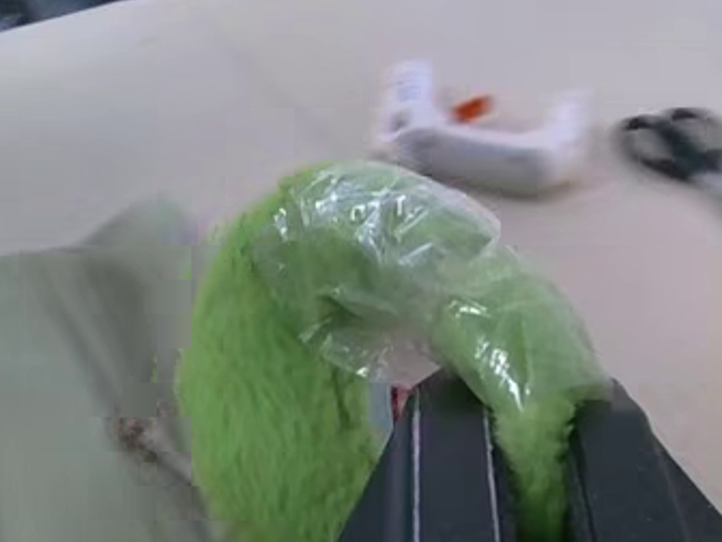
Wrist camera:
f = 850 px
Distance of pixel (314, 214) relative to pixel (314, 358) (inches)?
0.7 inches
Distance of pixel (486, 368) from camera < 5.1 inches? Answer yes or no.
yes
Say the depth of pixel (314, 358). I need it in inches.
4.3 inches
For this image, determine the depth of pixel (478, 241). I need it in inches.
3.8 inches
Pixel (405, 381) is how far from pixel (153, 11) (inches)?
23.4 inches
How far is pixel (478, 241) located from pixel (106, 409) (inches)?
4.2 inches
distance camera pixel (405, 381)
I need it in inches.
4.3 inches
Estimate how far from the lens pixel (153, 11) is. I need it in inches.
25.5 inches
